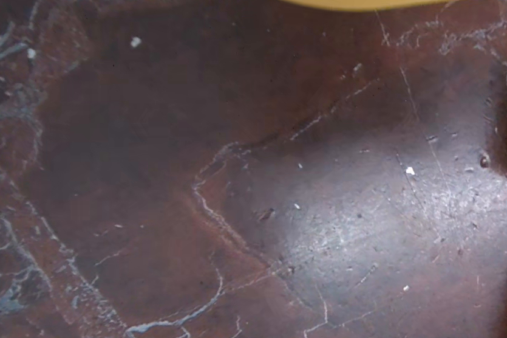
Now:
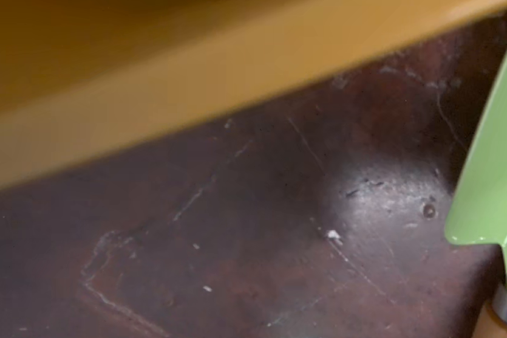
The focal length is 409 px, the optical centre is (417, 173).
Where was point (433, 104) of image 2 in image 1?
[503, 78]
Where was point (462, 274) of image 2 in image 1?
[498, 218]
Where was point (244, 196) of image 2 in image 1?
[351, 128]
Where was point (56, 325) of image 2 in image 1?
[151, 226]
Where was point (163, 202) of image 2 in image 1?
[287, 122]
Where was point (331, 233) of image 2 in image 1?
[408, 169]
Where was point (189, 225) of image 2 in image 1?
[300, 146]
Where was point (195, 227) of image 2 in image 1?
[305, 148]
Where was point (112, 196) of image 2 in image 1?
[247, 111]
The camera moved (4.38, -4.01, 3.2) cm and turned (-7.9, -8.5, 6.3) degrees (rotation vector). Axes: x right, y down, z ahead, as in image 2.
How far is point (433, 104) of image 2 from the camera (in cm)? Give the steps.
Match in image 1: (503, 78)
Lens distortion: small, but non-square pixels can throw off triangulation
Depth by eye ~ 10.5 cm
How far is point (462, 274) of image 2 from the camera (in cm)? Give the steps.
Match in image 1: (498, 218)
Lens distortion: small, but non-square pixels can throw off triangulation
Depth by eye ~ 13.1 cm
